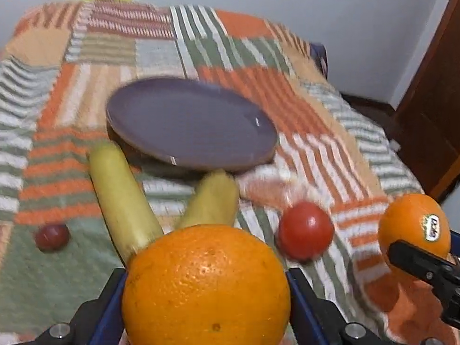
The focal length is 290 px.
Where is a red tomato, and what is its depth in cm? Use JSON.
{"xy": [306, 226], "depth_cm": 21.4}
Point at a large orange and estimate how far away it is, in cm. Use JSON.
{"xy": [206, 304], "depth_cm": 8.4}
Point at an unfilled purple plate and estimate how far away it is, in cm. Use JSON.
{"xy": [183, 122], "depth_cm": 31.9}
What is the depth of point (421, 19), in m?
1.316
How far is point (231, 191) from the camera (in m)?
0.225
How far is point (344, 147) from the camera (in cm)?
35.7
